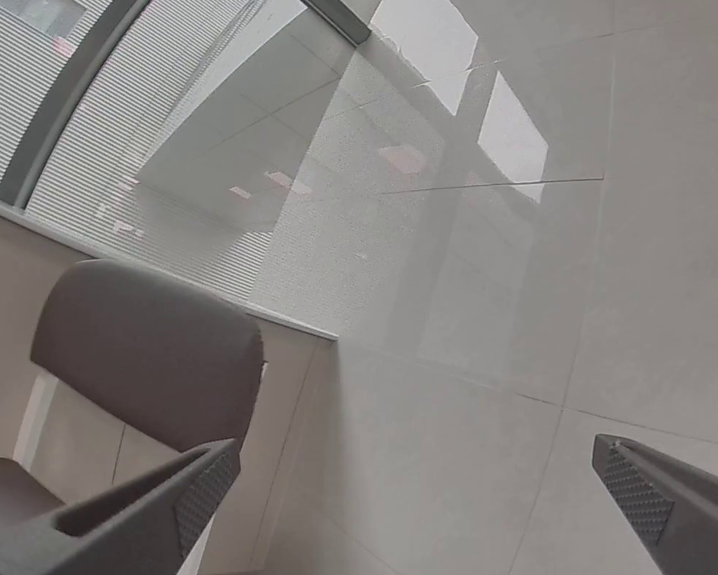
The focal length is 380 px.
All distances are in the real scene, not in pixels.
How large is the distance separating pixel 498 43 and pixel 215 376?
3.293ft

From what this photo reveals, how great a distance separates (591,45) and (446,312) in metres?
0.665

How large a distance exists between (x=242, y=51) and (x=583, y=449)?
1.478 metres

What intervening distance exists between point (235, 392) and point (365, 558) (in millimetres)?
517

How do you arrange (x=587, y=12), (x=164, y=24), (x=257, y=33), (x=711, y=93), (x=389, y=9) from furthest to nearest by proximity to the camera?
(x=389, y=9) → (x=257, y=33) → (x=164, y=24) → (x=587, y=12) → (x=711, y=93)

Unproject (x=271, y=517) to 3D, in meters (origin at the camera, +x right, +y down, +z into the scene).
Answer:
(-0.235, 0.589, 0.888)

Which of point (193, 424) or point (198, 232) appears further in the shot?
point (198, 232)

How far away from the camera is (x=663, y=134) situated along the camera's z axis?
1.558 ft

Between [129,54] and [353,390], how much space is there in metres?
1.158

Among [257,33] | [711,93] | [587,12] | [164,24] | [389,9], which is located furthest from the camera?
[389,9]

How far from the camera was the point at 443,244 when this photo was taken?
0.776 meters

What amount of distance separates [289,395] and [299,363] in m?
0.079

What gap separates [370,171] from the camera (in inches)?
41.73

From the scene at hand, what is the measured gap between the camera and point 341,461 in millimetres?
809

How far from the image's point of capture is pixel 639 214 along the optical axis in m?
0.485

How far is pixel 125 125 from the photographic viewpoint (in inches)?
38.21

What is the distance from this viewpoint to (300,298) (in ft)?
3.673

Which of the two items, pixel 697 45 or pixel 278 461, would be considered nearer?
pixel 697 45

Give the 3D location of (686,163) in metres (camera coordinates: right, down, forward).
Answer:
(0.515, -0.189, 0.439)

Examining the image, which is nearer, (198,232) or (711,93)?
(711,93)

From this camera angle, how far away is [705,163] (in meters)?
0.414

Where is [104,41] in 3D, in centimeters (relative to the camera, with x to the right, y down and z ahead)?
(-75.5, -67.3, 84.1)

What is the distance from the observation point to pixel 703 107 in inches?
16.73
